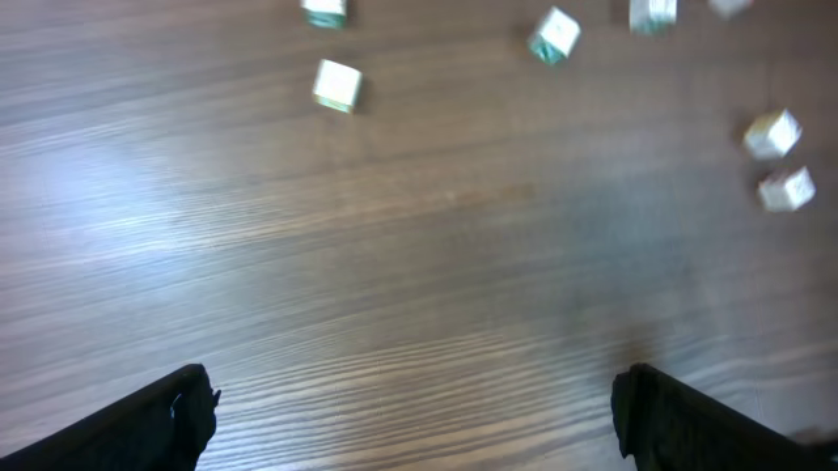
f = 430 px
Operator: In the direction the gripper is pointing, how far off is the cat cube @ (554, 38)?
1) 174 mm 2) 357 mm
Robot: 2
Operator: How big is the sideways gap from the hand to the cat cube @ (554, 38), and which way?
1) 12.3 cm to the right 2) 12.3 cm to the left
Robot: 1
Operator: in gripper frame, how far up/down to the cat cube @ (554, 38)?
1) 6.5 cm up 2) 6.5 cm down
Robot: 1
